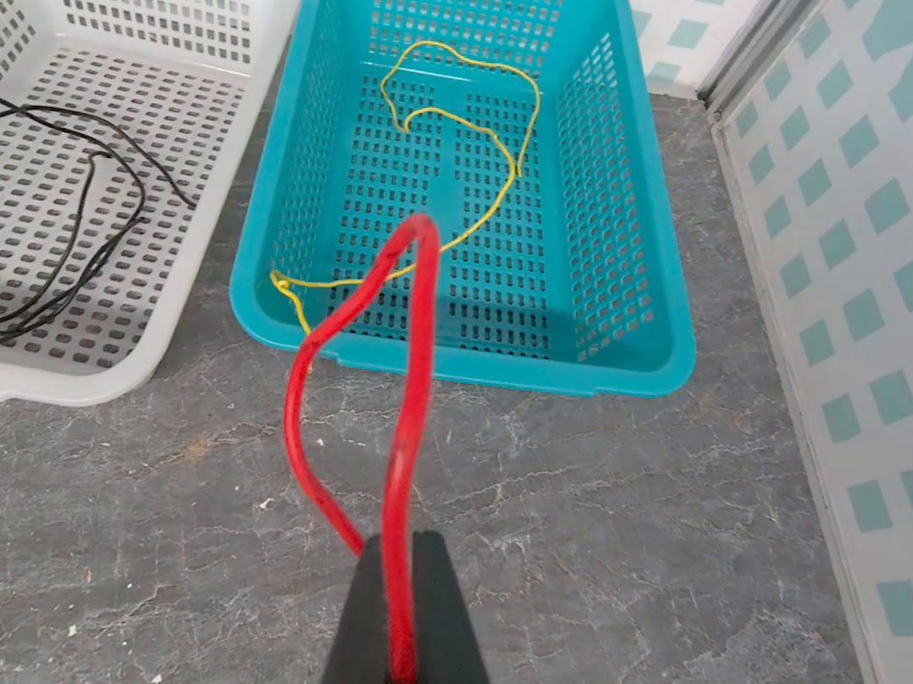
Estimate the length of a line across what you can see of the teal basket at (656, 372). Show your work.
True span ~ 26.8 cm
Edge pixels: (270, 128), (669, 203)
Span in the image = sqrt((669 - 270)**2 + (203 - 128)**2) = 406 px
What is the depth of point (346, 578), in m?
0.343
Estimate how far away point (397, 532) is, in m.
0.082
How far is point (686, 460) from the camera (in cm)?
41.0
